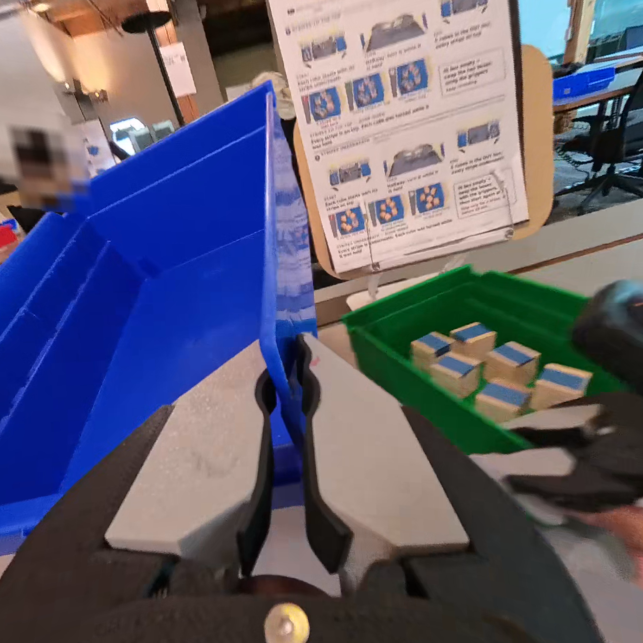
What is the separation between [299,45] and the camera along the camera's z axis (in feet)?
1.682

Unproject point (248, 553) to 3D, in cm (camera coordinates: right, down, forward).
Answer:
(-1.5, 4.7, 6.9)

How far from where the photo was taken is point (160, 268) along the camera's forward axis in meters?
0.380

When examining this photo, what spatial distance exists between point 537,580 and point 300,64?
0.584 metres

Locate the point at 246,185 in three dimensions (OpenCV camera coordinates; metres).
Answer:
(-0.069, -0.116, 0.343)

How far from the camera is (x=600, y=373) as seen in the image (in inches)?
16.65

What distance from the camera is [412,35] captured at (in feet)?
1.727

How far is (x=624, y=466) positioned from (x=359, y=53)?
20.84 inches

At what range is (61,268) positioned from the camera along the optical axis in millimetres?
292

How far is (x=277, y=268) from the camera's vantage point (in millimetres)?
141

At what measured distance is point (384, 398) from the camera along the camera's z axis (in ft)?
0.318

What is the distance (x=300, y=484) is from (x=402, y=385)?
294 millimetres

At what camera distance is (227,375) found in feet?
0.337

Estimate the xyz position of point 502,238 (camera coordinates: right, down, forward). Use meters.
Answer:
(0.246, -0.107, 0.564)

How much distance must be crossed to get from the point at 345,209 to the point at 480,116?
20.7 cm

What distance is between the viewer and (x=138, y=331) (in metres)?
0.317
